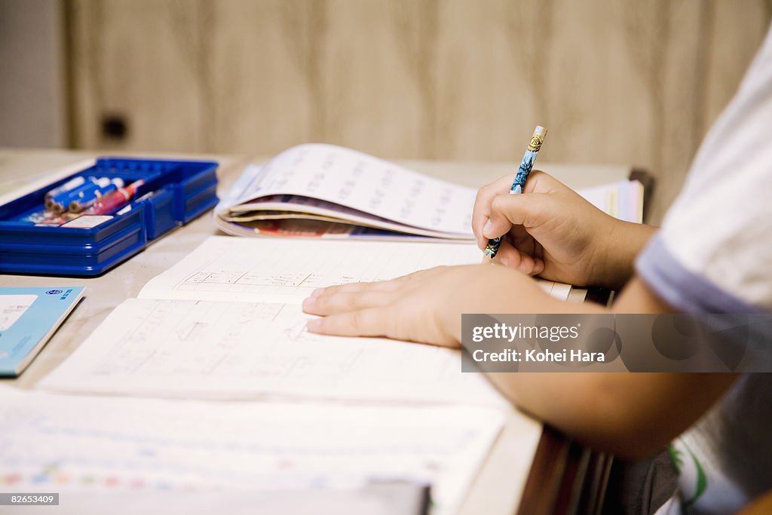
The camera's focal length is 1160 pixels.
The distance between the camera and the blue patterned pencil barrel comes out to 106.8 cm.
For the blue patterned pencil barrel, the width is 1.0 cm.
The longest measurement of the open workbook located at (x=365, y=199) is around 44.5 cm.
